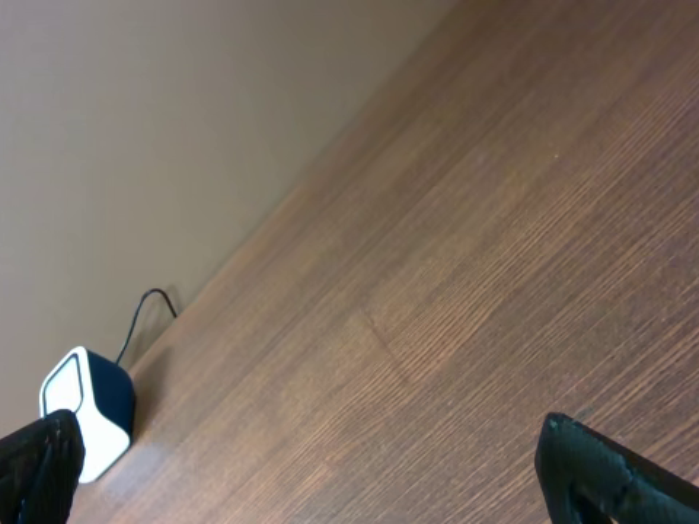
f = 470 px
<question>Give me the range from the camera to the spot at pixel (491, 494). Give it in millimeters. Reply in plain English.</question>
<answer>The spot at pixel (491, 494) sits about 219 mm away.</answer>
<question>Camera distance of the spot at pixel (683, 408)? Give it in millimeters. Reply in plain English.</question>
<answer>Roughly 193 mm.</answer>
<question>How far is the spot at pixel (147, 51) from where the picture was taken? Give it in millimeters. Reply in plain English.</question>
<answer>The camera is 507 mm from the spot at pixel (147, 51).</answer>
